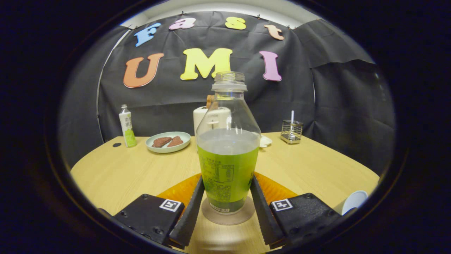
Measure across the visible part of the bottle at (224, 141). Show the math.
Real size ≈ 5.5 cm
Endpoints: (196, 138), (258, 146)
Size in pixels = √((258 - 196)² + (146 - 138)²) = 63 px
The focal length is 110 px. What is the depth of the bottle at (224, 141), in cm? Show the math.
Depth = focal length · real size / size in pixels = 110 · 5.5 / 63 = 9.6 cm
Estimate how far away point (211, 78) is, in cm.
58.1
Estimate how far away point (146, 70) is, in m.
0.471
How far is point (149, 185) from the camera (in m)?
0.174
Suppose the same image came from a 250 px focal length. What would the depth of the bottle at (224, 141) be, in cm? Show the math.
Depth = focal length · real size / size in pixels = 250 · 5.5 / 63 = 21.8 cm
